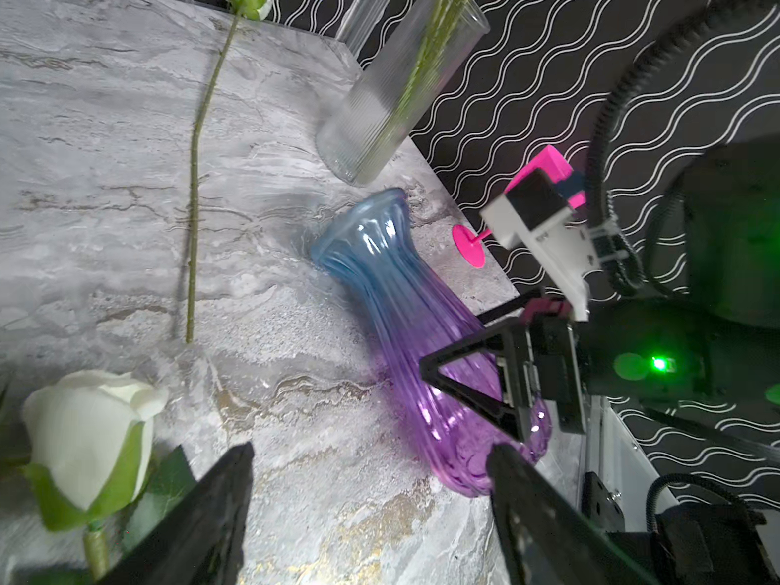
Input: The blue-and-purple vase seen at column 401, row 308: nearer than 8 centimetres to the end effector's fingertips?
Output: no
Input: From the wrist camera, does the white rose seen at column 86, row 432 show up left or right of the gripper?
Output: left
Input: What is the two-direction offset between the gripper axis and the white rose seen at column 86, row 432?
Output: left by 12.0 centimetres, down by 3.0 centimetres
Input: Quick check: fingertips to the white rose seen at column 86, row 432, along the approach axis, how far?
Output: 3.8 centimetres
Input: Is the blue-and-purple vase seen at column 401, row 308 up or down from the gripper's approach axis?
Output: down
